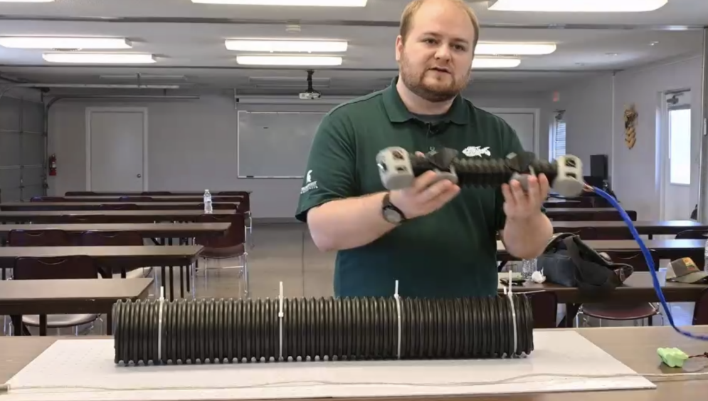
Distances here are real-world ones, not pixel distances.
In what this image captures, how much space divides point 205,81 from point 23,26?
18.7 feet

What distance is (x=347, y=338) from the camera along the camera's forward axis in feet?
4.50

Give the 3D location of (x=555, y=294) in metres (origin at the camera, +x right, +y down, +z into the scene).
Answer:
(0.94, 0.44, 3.20)

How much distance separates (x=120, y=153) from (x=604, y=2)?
11203mm

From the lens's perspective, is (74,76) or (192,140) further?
(192,140)

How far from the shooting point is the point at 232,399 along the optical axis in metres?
1.19

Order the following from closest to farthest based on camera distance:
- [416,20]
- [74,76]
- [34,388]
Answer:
[34,388]
[416,20]
[74,76]

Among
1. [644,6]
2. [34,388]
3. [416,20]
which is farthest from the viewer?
[644,6]

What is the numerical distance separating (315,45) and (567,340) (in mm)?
7271

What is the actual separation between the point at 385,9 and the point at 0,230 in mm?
3770

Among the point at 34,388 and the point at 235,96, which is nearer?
the point at 34,388

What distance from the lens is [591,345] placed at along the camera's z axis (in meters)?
1.52

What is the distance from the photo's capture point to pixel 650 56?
928cm

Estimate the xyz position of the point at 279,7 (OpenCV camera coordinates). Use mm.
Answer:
(-677, -1756, 6286)

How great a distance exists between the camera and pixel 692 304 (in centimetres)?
609

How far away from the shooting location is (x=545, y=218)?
4.93 ft

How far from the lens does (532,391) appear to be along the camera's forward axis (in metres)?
1.22

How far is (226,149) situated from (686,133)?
29.2 ft

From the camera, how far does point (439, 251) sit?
5.11 ft

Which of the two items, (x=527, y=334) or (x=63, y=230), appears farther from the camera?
(x=63, y=230)

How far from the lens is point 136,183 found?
14.5m

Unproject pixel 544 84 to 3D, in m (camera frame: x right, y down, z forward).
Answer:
(3.66, -2.22, 13.10)

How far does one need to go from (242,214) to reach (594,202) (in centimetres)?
477
